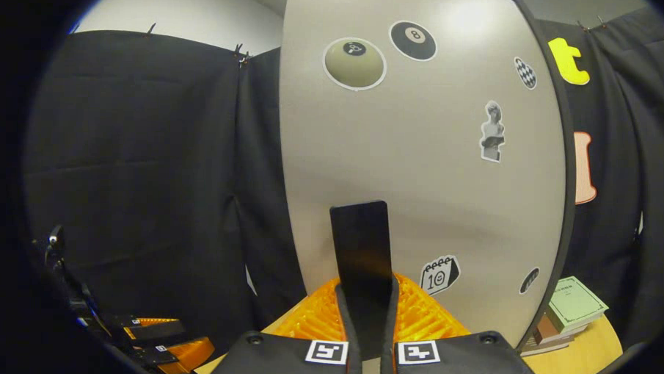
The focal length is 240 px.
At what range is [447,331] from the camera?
0.076 m

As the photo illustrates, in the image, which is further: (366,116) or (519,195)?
(519,195)

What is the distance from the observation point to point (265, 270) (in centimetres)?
62.1

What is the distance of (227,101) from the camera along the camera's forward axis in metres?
0.615

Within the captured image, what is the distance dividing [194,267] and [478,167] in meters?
0.605

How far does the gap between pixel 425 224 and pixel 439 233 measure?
0.017 m

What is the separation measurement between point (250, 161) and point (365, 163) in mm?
532

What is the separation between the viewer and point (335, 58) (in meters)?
0.142

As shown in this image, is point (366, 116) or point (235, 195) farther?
point (235, 195)

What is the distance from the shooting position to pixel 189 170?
0.505 metres

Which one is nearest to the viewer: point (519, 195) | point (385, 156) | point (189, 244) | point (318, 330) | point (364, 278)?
point (318, 330)

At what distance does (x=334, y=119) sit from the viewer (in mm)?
146

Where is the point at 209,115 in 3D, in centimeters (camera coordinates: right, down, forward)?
(-34.9, -21.5, 55.9)

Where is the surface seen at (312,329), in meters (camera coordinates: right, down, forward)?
(-0.012, 0.074, 0.089)

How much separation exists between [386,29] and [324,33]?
0.055 meters

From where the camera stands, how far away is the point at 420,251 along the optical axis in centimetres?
17.0

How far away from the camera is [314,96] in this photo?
0.141 metres

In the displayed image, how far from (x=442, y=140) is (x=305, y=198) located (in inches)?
4.57

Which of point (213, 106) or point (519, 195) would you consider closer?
point (519, 195)

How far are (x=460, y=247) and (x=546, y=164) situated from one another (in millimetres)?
183

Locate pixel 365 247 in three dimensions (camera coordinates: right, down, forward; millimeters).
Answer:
(18, 40, 131)

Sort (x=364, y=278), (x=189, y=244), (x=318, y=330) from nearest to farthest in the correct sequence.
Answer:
(x=318, y=330) → (x=364, y=278) → (x=189, y=244)

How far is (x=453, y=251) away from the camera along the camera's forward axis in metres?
0.177
